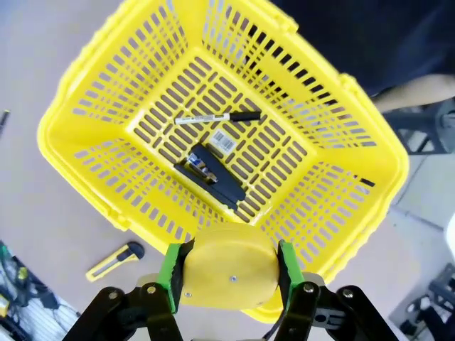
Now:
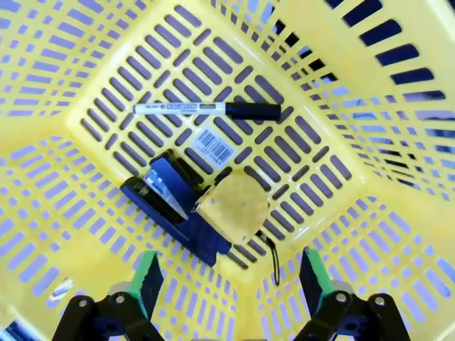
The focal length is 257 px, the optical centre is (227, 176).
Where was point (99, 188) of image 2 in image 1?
[155, 169]
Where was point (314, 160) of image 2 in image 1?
[283, 145]
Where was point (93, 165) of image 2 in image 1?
[146, 157]
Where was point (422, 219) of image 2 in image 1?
[348, 163]
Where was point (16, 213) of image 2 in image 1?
[118, 174]
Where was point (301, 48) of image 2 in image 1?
[270, 82]
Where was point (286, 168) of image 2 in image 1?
[266, 151]
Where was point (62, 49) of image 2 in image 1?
[137, 82]
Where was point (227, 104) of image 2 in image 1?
[230, 113]
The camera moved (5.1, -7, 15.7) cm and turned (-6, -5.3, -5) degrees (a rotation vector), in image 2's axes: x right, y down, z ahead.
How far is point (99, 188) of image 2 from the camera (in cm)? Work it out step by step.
Match in image 1: (155, 169)
Lens distortion: too large to triangulate
Depth ~ 22.4 cm
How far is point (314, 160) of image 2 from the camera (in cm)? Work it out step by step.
Match in image 1: (283, 145)
Lens distortion: small
Without the rotation = (283, 145) rotated by (6, 5.3, 5) degrees = (314, 122)
Disparity in y = 122 - 160 = -38 px
Pixels from centre = 122 - 176 = -54 px
Depth = (focal length * move down - pixels from centre * move ahead) / disparity = (257 * (-7) - (-54) * 15.7) / (-38) = (-1799 - (-847.8)) / (-38) = -951.2 / (-38) = 25.0 cm
